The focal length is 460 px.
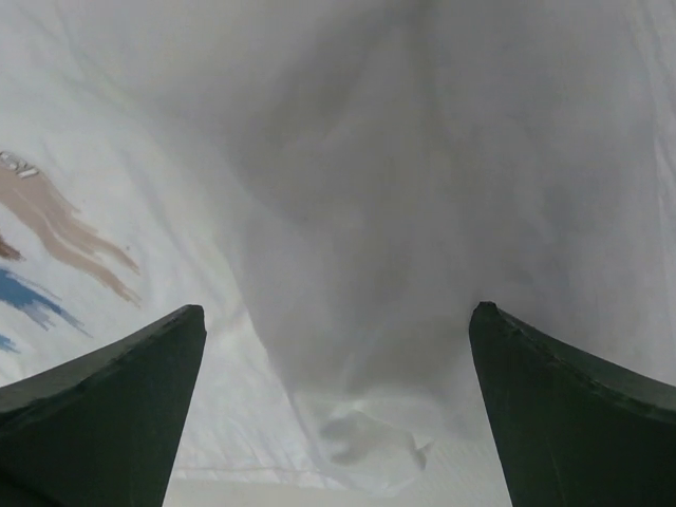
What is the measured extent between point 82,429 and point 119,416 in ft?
0.042

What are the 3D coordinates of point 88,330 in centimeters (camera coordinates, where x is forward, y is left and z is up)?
(26.3, 14.4, -4.4)

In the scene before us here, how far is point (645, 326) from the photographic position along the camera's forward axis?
0.465ft

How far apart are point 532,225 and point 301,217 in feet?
0.255

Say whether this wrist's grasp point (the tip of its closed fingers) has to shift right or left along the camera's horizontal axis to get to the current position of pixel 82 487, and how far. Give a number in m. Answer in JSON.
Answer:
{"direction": "left", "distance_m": 0.044}

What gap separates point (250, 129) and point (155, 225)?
0.071 meters

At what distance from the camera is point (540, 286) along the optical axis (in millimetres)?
148

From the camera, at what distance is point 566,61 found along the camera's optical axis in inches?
4.41

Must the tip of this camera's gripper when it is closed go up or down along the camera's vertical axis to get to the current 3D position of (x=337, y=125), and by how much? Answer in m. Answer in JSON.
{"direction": "up", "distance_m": 0.059}

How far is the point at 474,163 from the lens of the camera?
0.438 feet

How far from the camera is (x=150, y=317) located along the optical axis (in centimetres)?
23.4

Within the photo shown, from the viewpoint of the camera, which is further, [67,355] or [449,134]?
[67,355]

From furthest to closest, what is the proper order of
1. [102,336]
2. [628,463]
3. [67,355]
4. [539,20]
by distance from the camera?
[67,355] > [102,336] > [539,20] > [628,463]

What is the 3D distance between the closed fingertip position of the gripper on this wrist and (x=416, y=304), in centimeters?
3.5

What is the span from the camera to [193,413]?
10.68 inches

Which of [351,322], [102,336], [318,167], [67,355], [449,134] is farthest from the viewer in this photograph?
[67,355]

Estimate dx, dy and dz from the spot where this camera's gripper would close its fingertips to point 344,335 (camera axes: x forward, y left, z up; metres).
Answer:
(0.042, -0.003, -0.015)

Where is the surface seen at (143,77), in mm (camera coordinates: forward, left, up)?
(158, 67, 61)

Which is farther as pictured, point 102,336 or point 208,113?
point 102,336

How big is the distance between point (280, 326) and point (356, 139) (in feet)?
0.314

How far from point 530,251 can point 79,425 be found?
12.7cm

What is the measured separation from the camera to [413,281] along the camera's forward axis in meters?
0.164

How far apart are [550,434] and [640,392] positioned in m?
0.023

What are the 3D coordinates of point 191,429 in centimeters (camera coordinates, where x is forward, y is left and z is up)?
(28.3, 9.1, -11.0)

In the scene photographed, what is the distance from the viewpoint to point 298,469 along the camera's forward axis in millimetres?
264

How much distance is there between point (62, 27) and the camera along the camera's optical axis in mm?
159
